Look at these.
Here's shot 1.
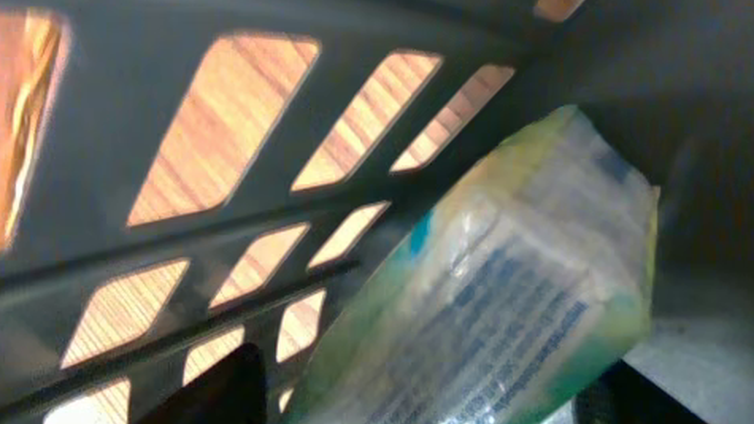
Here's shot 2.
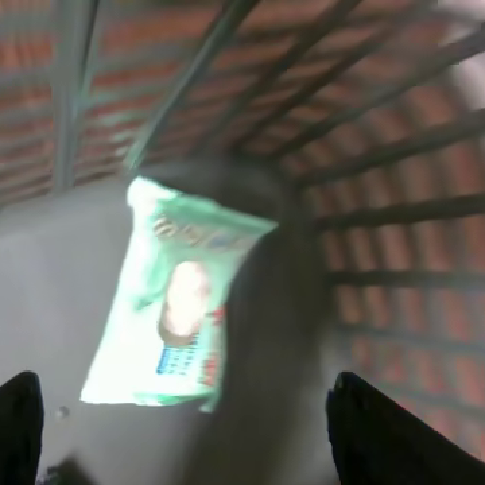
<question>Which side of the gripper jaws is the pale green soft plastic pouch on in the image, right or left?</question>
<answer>left</answer>
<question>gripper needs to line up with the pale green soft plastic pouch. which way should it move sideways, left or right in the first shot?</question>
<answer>right</answer>
